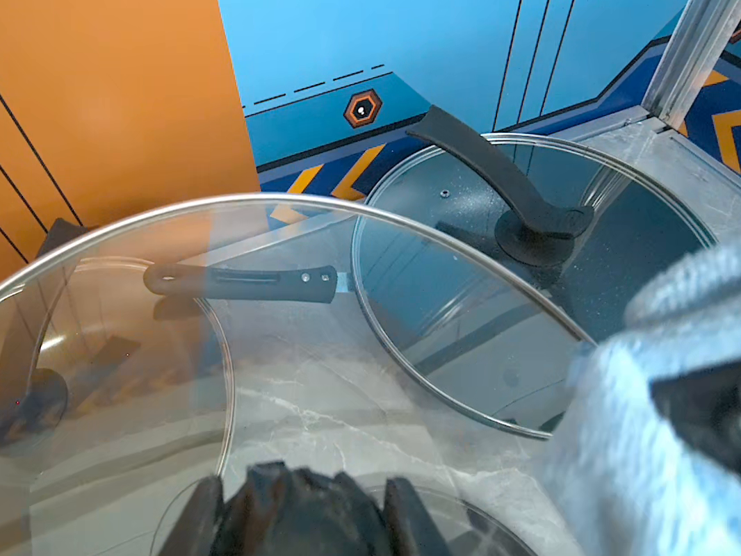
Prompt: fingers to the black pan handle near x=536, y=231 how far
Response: 33.4 centimeters

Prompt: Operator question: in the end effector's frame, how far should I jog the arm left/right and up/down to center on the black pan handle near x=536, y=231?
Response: 18.3 centimeters to the right / 7.3 centimeters down

